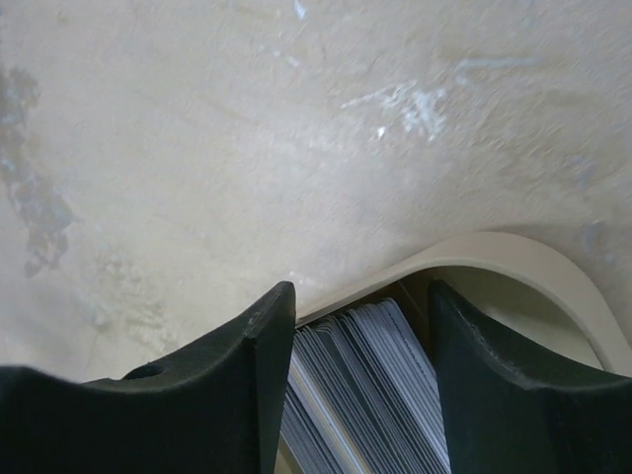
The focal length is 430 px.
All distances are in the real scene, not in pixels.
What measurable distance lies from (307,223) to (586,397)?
0.16 meters

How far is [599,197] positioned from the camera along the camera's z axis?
122mm

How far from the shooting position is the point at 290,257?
20.4 cm

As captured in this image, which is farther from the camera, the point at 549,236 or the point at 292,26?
the point at 292,26

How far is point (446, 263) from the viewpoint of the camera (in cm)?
14.3

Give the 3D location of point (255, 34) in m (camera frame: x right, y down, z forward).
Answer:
(-0.025, -0.086, 0.186)

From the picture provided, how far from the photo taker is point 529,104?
0.419 ft

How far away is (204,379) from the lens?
0.07m

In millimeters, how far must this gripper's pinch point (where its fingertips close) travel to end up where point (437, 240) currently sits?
35

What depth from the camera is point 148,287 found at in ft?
0.93

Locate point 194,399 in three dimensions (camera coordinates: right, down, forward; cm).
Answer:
(-1.7, 2.3, 6.2)

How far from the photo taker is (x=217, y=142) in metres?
0.21

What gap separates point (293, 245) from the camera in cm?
20.1

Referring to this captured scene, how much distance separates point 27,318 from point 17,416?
44.7 centimetres

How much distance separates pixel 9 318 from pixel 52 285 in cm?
11.8

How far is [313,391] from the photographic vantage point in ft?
0.55

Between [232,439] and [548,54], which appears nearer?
[232,439]

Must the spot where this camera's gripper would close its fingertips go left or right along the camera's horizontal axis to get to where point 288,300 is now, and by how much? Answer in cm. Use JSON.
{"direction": "left", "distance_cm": 2.4}

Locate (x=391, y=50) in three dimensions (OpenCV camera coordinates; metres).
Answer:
(0.027, -0.066, 0.151)

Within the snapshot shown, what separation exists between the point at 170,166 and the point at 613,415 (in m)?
0.23

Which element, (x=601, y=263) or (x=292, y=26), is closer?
(x=601, y=263)

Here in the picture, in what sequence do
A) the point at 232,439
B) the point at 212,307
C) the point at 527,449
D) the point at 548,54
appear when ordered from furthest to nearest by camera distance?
the point at 212,307 → the point at 548,54 → the point at 232,439 → the point at 527,449

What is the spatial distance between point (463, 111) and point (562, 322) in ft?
0.26

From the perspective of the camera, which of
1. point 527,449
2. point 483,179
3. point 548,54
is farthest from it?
point 483,179

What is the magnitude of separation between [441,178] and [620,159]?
2.20 inches

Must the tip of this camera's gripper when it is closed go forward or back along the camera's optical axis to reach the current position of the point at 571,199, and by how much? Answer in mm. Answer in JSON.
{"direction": "back", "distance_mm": 22}

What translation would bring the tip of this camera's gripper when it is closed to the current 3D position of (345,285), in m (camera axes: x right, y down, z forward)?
(-0.003, 0.004, 0.040)
